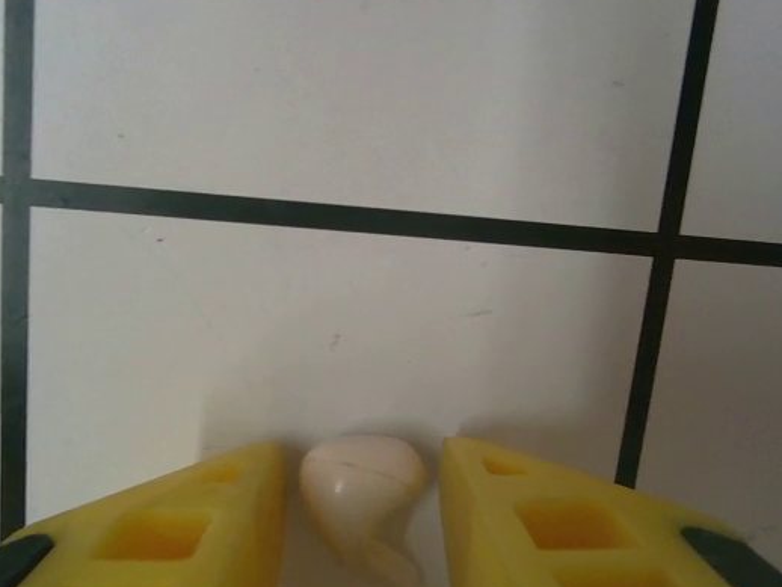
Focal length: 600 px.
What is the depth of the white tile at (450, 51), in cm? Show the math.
Real size ~ 9.6 cm
Endpoints: (37, 43), (684, 56)
Size in the image = sqrt((684 - 37)**2 + (56 - 43)**2) = 647 px
Distance from the camera = focal length * real size / size in the image = 600 * 9.6 / 647 = 8.9 cm
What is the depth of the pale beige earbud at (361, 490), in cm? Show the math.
Real size ~ 2.0 cm
Endpoints: (357, 567), (365, 435)
Size in the image = sqrt((365 - 357)**2 + (567 - 435)**2) = 132 px
Distance from the camera = focal length * real size / size in the image = 600 * 2.0 / 132 = 9.1 cm
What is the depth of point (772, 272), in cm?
9.8
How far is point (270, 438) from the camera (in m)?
0.10
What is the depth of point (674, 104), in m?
0.09
